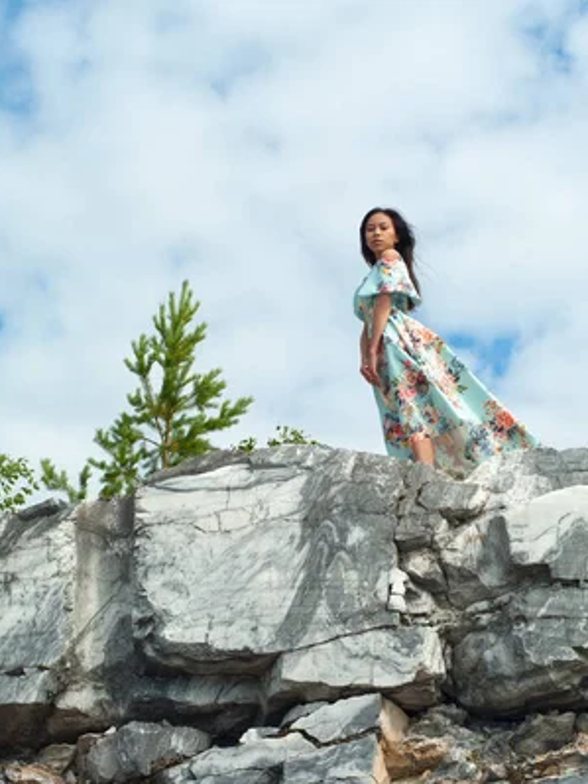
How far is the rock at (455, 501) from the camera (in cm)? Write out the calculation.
Endpoints: (418, 496), (489, 506)
True span ≈ 36.0 cm
Apparent span = sqrt((489 - 418)^2 + (506 - 496)^2) = 72 px
Focal length ≈ 1200 px
Depth = focal length * true span / apparent span = 1200 * 36.0 / 72 = 600.0 cm
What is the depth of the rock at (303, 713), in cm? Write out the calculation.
Endpoints: (280, 727), (324, 701)
True span ≈ 24.5 cm
Apparent span = sqrt((324 - 280)^2 + (727 - 701)^2) = 51 px
Depth = focal length * true span / apparent span = 1200 * 24.5 / 51 = 576.5 cm
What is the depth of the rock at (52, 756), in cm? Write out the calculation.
Endpoints: (36, 758), (74, 757)
True span ≈ 19.7 cm
Apparent span = sqrt((74 - 36)^2 + (758 - 757)^2) = 38 px
Depth = focal length * true span / apparent span = 1200 * 19.7 / 38 = 622.1 cm
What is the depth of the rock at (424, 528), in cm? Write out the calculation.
Endpoints: (394, 534), (448, 526)
True span ≈ 27.4 cm
Apparent span = sqrt((448 - 394)^2 + (534 - 526)^2) = 55 px
Depth = focal length * true span / apparent span = 1200 * 27.4 / 55 = 597.8 cm
